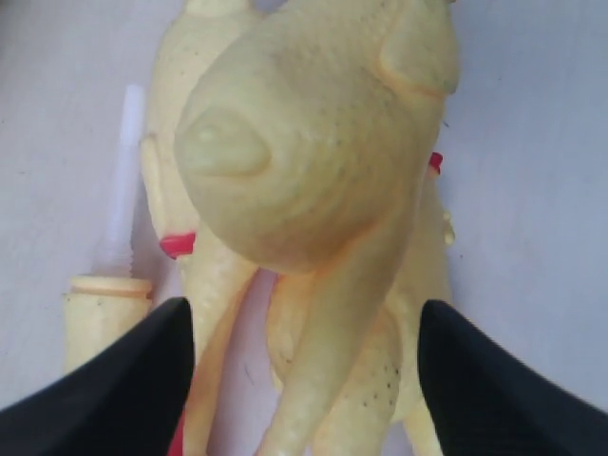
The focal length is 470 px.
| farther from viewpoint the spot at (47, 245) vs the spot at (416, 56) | the spot at (47, 245) |
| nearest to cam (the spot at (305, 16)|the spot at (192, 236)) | the spot at (305, 16) |
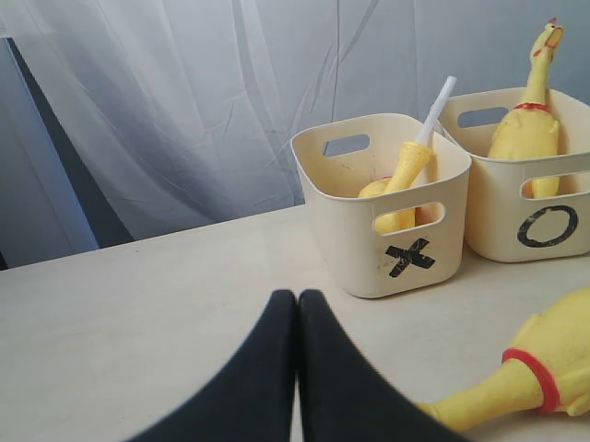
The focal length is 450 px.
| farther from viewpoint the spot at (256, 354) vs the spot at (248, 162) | the spot at (248, 162) |
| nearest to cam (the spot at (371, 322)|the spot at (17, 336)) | the spot at (371, 322) |
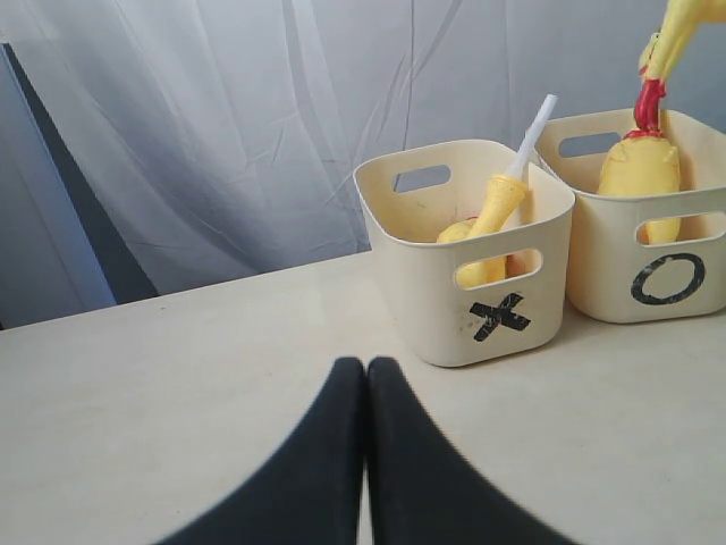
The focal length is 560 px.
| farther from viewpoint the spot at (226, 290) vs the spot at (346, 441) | the spot at (226, 290) |
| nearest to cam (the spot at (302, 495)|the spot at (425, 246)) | the spot at (302, 495) |
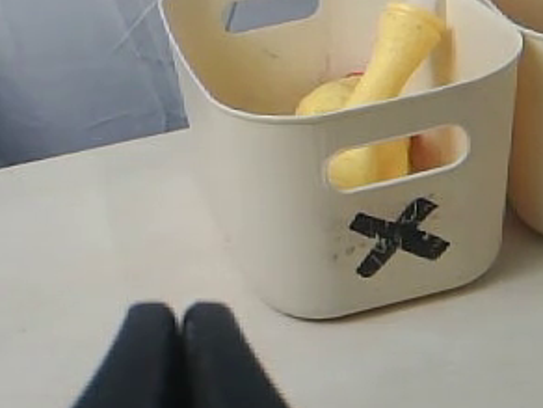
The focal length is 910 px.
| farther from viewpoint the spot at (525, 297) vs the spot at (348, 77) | the spot at (348, 77) |
